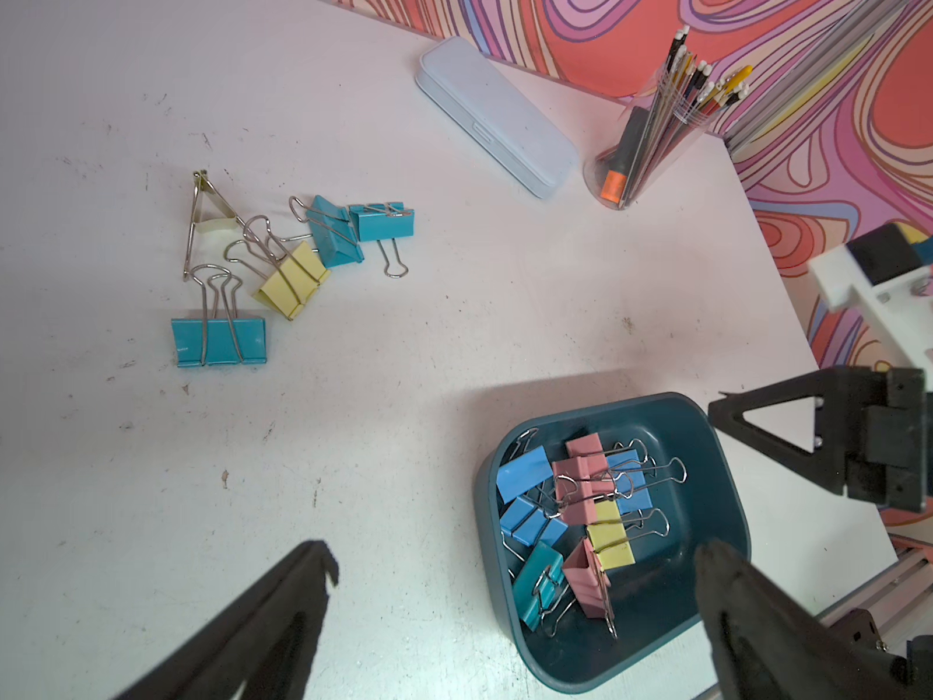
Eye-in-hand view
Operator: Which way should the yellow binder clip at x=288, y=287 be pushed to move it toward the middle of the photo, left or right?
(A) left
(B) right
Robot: B
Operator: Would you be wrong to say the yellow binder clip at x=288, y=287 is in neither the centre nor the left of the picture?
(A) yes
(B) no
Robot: A
